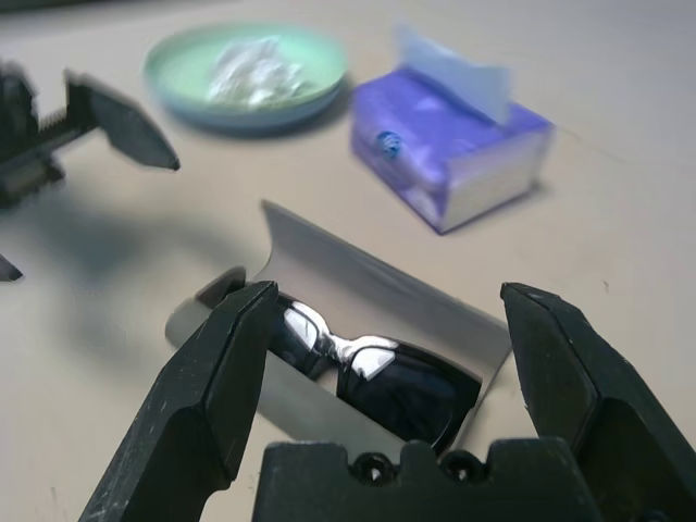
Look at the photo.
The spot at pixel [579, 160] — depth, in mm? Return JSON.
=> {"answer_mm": 374}
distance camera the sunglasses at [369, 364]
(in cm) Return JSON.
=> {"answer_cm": 20.4}
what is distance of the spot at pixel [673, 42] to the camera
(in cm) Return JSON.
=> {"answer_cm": 58.0}
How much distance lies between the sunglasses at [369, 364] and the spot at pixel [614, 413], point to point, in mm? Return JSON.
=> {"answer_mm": 136}
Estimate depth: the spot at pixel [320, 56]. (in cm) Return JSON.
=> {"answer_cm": 44.4}
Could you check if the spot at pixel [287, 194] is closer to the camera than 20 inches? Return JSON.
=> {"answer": true}
